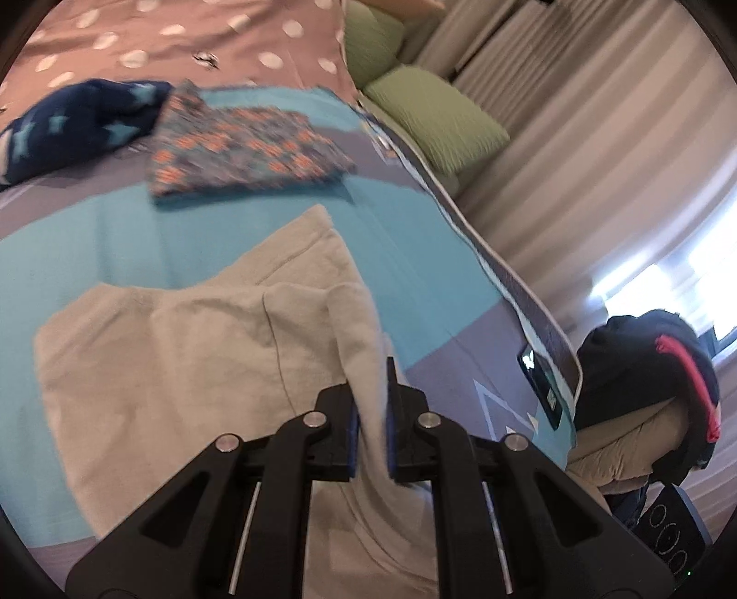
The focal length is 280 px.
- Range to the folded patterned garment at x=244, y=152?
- Its depth is about 239 millimeters.
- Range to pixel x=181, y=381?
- Its depth is about 118 millimeters.
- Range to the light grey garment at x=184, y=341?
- Its depth is about 129 millimeters.
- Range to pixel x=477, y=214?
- Its depth is about 1135 millimeters.
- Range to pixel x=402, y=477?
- Its depth is about 61 millimeters.
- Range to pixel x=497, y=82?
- Its depth is about 802 millimeters.
